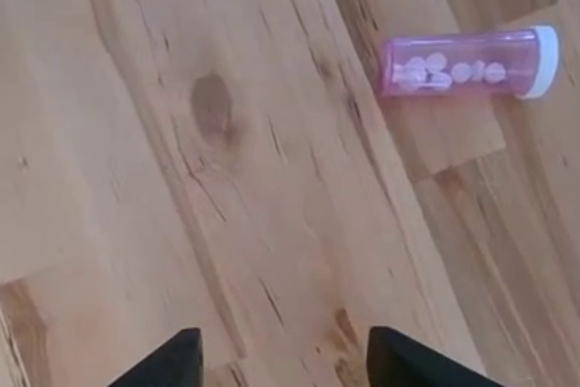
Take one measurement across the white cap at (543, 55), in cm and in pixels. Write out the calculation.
True span ~ 2.6 cm
Endpoints: (536, 97), (549, 25)
Apparent span = sqrt((549 - 536)**2 + (97 - 25)**2) = 73 px
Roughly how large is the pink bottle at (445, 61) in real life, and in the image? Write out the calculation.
True span ~ 6.4 cm
Endpoints: (383, 61), (558, 61)
Apparent span = 558 - 383 = 175 px
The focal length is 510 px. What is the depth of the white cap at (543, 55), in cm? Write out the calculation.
Distance = focal length * true span / apparent span = 510 * 2.6 / 73 = 18.2 cm
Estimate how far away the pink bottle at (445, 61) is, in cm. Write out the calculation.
Distance = focal length * true span / apparent span = 510 * 6.4 / 175 = 18.7 cm
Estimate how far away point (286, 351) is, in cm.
20.7
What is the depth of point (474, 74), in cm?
20.8
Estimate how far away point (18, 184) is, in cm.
21.2
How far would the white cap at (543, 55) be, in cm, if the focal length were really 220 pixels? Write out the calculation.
Distance = focal length * true span / apparent span = 220 * 2.6 / 73 = 7.8 cm
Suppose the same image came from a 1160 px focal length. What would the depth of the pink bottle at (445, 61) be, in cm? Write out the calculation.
Distance = focal length * true span / apparent span = 1160 * 6.4 / 175 = 42.4 cm
